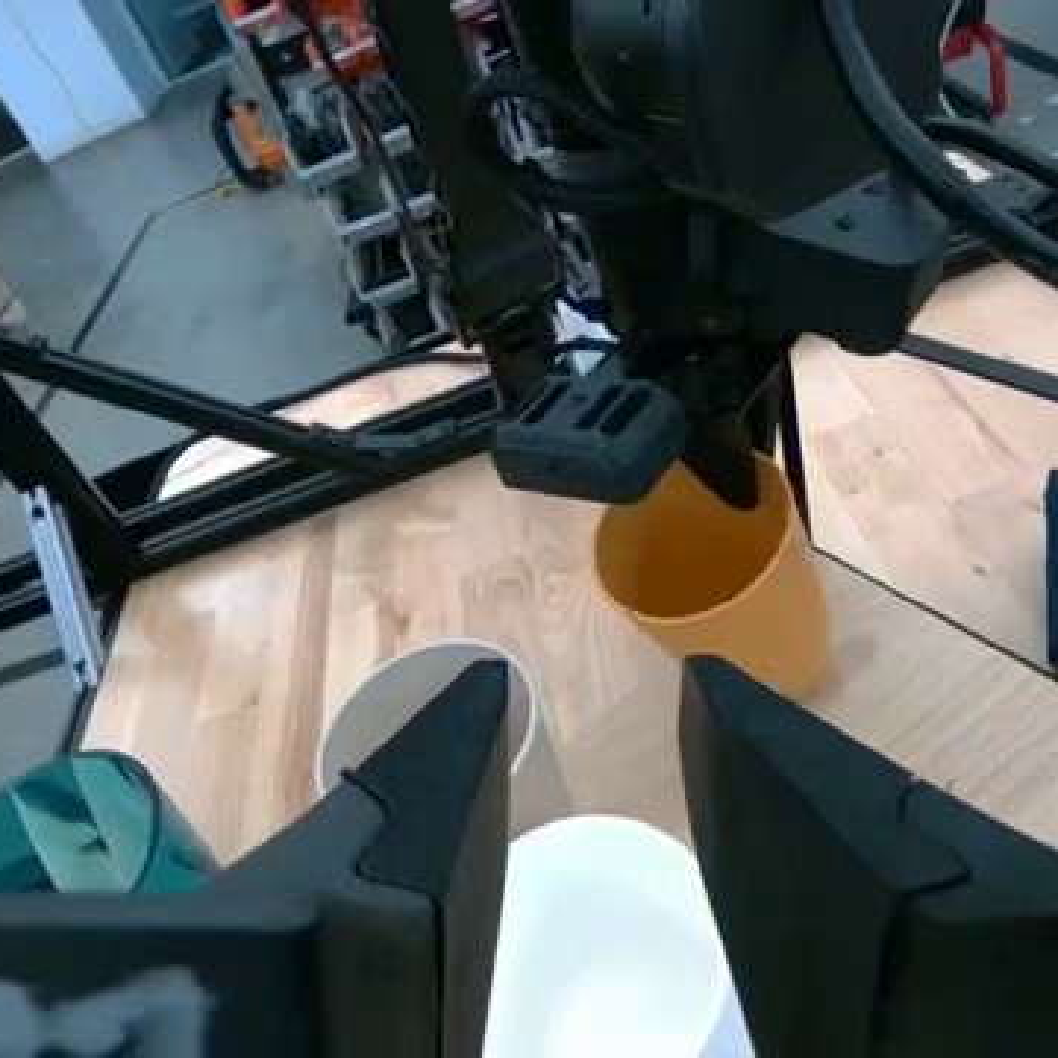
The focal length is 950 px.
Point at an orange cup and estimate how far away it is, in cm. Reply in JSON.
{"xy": [703, 562], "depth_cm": 38.6}
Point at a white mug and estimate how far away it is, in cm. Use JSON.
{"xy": [409, 680], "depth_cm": 35.2}
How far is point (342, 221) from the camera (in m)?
2.251
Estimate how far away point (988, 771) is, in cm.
35.3
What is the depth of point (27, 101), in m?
4.774
